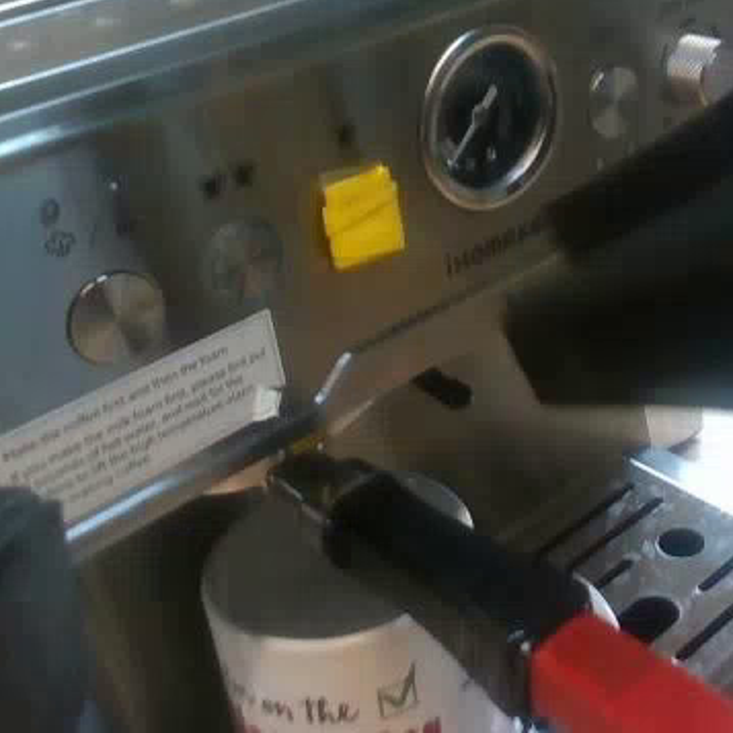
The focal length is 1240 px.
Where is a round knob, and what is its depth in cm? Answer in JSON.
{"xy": [118, 311], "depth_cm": 24.5}
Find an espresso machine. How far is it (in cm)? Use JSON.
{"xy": [99, 97], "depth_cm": 23.2}
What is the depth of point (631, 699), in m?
0.247
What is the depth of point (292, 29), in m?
0.258
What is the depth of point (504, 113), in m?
0.308
